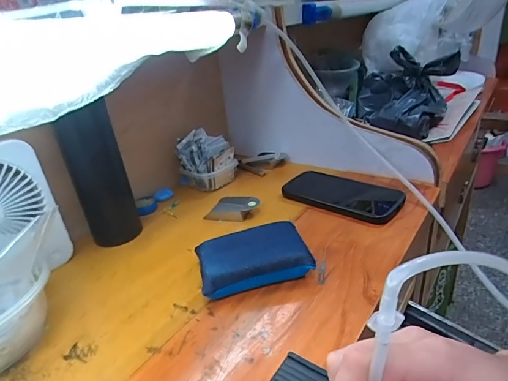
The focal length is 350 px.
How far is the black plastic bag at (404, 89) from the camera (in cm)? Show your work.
Edge pixels: (447, 55), (421, 140)
Actual size across the line of sight: about 17.5 cm
Apparent size = sqrt((447 - 421)^2 + (140 - 55)^2) = 89 px
Depth = focal length * actual size / apparent size = 350 * 17.5 / 89 = 68.8 cm
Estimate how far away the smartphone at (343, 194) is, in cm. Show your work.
Edge pixels: (285, 183), (400, 210)
Actual size across the line of sight: about 16.6 cm
Apparent size = sqrt((400 - 285)^2 + (210 - 183)^2) = 118 px
Depth = focal length * actual size / apparent size = 350 * 16.6 / 118 = 49.2 cm
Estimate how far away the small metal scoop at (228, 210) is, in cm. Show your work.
Edge pixels: (204, 218), (259, 201)
Actual size across the line of sight: about 8.2 cm
Apparent size = sqrt((259 - 204)^2 + (218 - 201)^2) = 58 px
Depth = focal length * actual size / apparent size = 350 * 8.2 / 58 = 49.5 cm
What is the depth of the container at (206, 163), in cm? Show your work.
Edge pixels: (203, 128), (203, 191)
Actual size across the line of sight: about 10.3 cm
Apparent size = 191 - 128 = 63 px
Depth = focal length * actual size / apparent size = 350 * 10.3 / 63 = 57.2 cm
